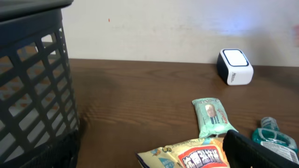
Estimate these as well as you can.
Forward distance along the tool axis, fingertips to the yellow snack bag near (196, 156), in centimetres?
11.3 cm.
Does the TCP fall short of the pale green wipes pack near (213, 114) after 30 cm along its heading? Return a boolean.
False
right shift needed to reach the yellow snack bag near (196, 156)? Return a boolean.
True
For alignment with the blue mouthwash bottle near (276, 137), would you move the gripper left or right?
Right.
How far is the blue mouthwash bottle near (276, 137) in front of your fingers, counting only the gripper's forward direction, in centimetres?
16.2 cm.
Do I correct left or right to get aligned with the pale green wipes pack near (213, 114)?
Right.
